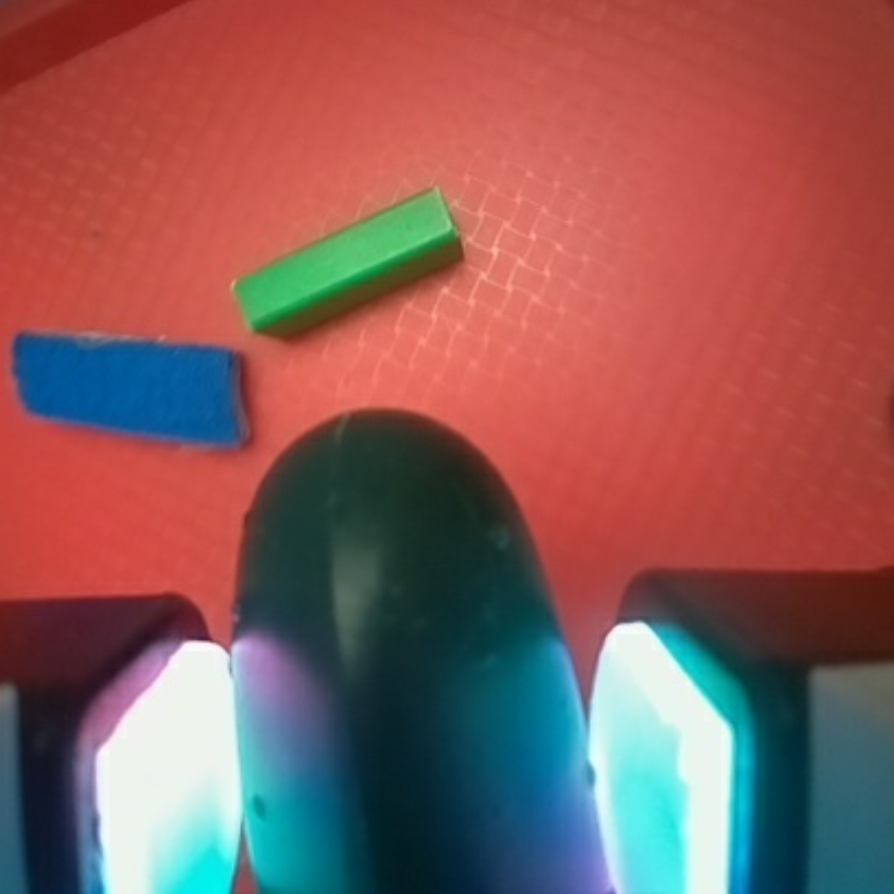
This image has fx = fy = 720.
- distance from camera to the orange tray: 20 cm
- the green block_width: 2 cm
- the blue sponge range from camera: 21 cm
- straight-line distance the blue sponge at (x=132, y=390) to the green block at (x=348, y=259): 8 cm
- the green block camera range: 19 cm
